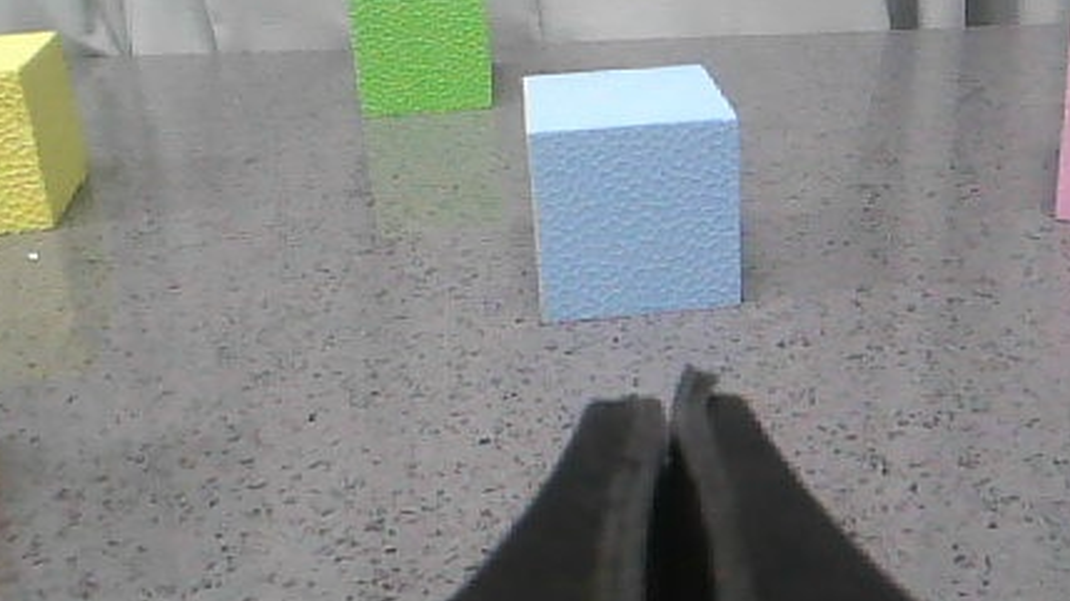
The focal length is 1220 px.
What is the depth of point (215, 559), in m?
0.266
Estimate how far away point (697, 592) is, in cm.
8.8
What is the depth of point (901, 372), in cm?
32.7
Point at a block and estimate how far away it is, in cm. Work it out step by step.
Location: (629, 148)
Endpoints: (534, 199), (738, 182)
Size in pixels = sqrt((738 - 534)^2 + (199 - 182)^2) = 205 px
Actual size ≈ 5.9 cm
Depth = focal length * actual size / size in pixels = 1220 * 5.9 / 205 = 35.1 cm
